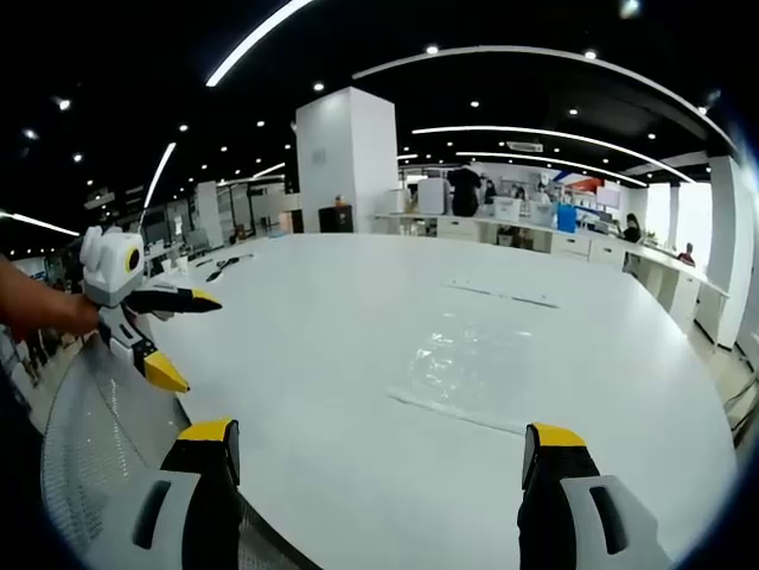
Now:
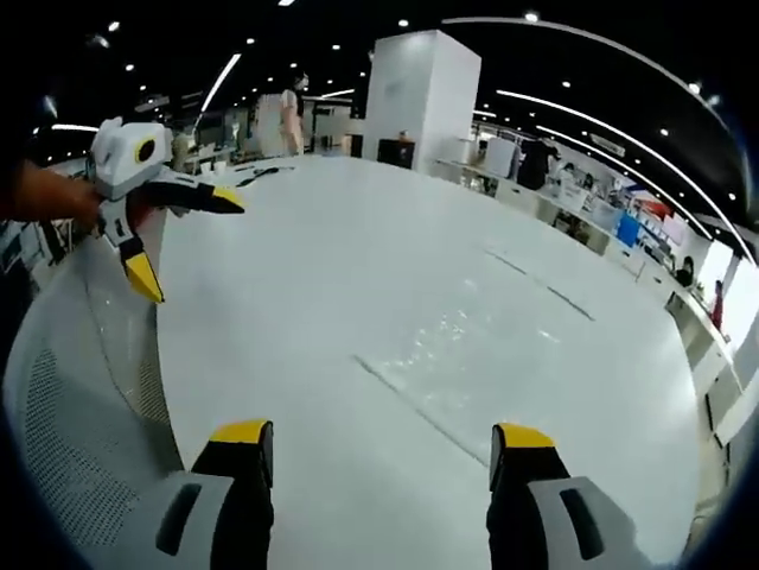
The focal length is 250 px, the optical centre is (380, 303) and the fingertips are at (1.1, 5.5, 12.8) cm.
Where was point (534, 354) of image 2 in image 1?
[521, 353]
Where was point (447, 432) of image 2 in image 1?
[482, 423]
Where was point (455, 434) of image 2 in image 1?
[488, 421]
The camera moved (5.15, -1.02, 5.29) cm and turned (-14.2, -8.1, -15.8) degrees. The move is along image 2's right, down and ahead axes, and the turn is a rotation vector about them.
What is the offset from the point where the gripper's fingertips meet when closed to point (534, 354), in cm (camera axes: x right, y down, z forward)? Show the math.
Same point in image 1: (521, 353)
Lens distortion: too large to triangulate
Estimated depth ≈ 26.5 cm
Right of the camera ≈ 19.2 cm
Down from the camera ≈ 6.3 cm
Offset = (right, down, depth) - fingertips = (19.2, 6.3, 26.5) - (1.1, 5.5, 12.8) = (18.1, 0.8, 13.7) cm
Between the fingers? no
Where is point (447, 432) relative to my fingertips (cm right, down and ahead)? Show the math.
Same point in image 1: (482, 423)
Lens distortion: too large to triangulate
Estimated depth ≈ 18.5 cm
Right of the camera ≈ 5.7 cm
Down from the camera ≈ 10.8 cm
Offset = (right, down, depth) - fingertips = (5.7, 10.8, 18.5) - (1.1, 5.5, 12.8) = (4.6, 5.3, 5.7) cm
Between the fingers? no
